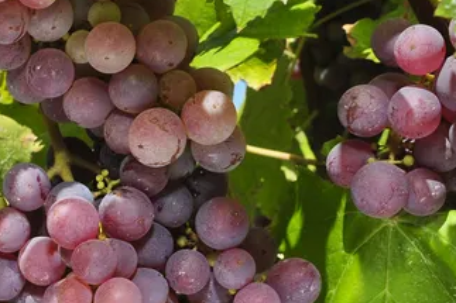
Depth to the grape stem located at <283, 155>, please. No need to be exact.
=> Approximately 55 centimetres.
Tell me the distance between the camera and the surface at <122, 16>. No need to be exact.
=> Approximately 48 centimetres.
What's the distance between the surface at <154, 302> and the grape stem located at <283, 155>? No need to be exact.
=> Approximately 10 centimetres.
